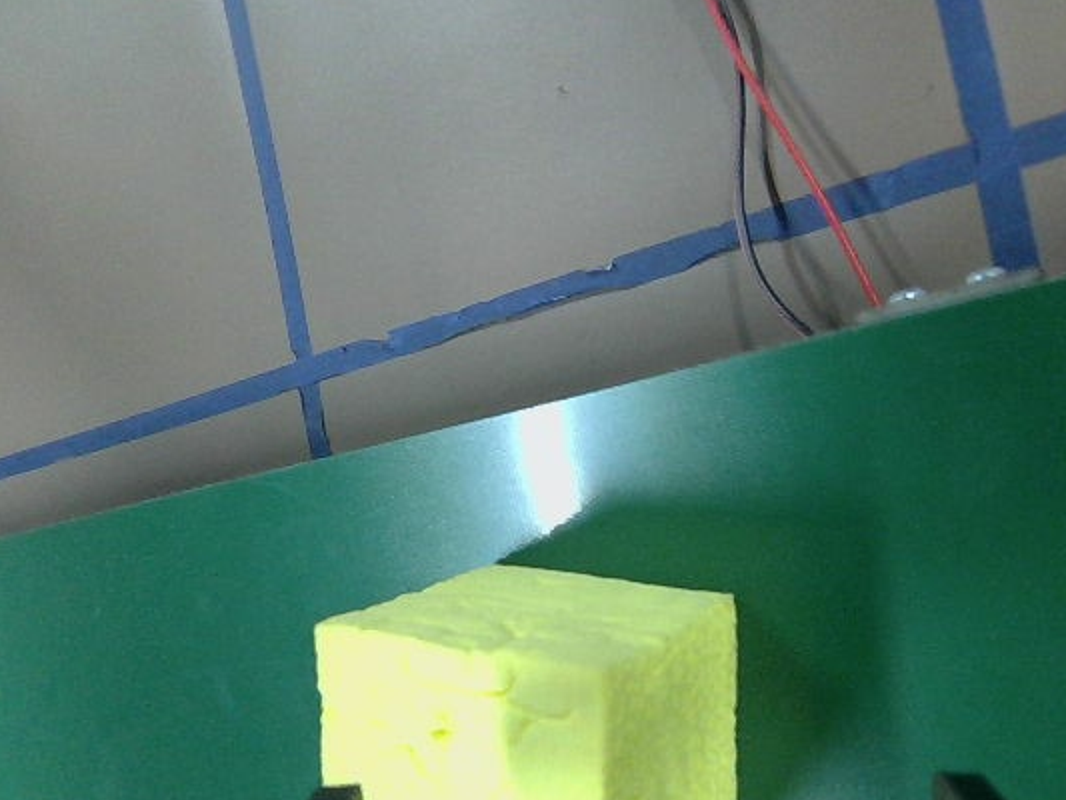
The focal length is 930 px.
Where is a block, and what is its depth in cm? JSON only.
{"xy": [531, 763], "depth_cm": 15.4}
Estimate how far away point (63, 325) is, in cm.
41.0
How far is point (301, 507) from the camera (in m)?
0.252
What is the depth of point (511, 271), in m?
0.295
